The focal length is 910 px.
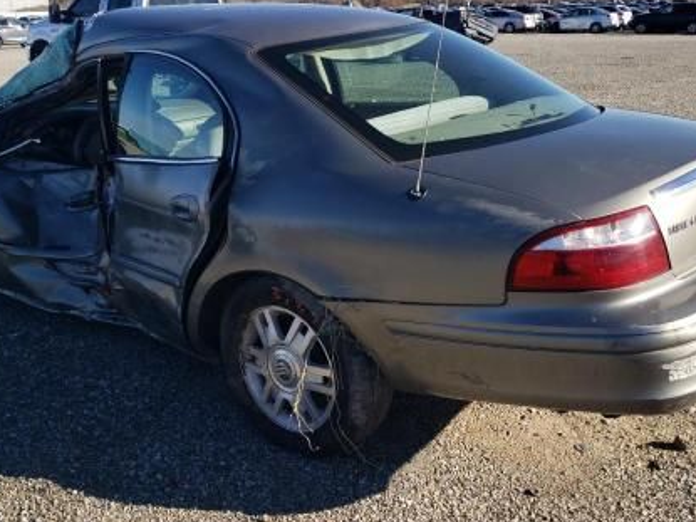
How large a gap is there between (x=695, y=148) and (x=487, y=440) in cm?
138

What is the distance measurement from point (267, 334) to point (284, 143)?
745 millimetres

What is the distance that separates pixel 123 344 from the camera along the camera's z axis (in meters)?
4.68

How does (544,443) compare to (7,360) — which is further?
(7,360)

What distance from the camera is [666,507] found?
318 centimetres

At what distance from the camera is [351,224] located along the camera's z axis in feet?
10.2

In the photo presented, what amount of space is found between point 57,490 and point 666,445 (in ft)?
7.71

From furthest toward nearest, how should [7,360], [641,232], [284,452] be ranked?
1. [7,360]
2. [284,452]
3. [641,232]

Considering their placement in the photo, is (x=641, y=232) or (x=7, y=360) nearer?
(x=641, y=232)

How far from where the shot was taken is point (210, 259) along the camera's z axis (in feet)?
11.7

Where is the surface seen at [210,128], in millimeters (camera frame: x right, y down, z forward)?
(-558, -537, 3660)

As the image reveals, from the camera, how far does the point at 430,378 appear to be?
123 inches

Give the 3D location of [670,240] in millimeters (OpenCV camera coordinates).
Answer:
(1034, -65, 2941)

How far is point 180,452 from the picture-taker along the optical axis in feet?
11.9

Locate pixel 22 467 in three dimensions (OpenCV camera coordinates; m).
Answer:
(-1.29, 0.82, 3.56)

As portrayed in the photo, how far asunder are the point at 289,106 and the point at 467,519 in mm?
1629

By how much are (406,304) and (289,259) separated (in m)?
0.49

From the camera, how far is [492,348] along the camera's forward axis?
9.60 feet

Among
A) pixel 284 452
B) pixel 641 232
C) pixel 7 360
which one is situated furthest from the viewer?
pixel 7 360

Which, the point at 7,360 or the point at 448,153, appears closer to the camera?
the point at 448,153

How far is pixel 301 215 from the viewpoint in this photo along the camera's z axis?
324cm

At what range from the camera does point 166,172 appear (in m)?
3.77

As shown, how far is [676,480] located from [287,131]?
191 cm
